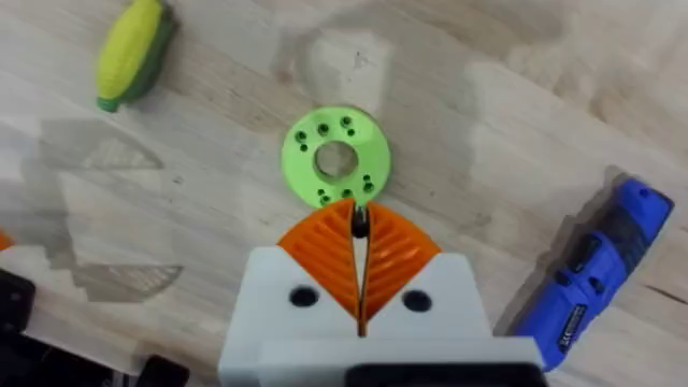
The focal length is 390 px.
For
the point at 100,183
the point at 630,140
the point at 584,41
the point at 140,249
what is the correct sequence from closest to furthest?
the point at 584,41, the point at 630,140, the point at 100,183, the point at 140,249

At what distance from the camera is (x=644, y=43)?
0.304 metres

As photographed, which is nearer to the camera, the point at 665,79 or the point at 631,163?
the point at 665,79

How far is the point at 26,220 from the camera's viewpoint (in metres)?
0.370

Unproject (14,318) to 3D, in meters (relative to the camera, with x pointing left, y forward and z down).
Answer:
(0.325, 0.381, 0.127)

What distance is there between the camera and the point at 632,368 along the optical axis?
1.365 feet

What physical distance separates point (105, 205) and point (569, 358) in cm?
48.7

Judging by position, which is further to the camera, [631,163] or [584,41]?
[631,163]

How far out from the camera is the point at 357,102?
12.74 inches

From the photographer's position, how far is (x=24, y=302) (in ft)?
1.259

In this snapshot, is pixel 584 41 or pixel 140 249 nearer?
pixel 584 41

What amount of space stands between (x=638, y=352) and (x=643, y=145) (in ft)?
0.744

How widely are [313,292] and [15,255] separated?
1.305ft

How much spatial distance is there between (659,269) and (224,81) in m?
0.434

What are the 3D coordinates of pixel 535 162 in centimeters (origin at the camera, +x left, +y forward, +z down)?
(-16.2, 34.0, -2.2)

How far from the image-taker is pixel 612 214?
334mm

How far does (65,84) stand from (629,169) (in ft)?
1.584

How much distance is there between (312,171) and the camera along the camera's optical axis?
0.325 meters

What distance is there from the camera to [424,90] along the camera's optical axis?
12.57 inches

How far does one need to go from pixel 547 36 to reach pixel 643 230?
0.178m

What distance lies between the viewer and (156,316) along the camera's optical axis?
0.405 m

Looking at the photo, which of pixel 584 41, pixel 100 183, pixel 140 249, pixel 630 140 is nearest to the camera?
pixel 584 41

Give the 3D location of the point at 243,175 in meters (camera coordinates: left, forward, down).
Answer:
(0.093, 0.349, -0.011)
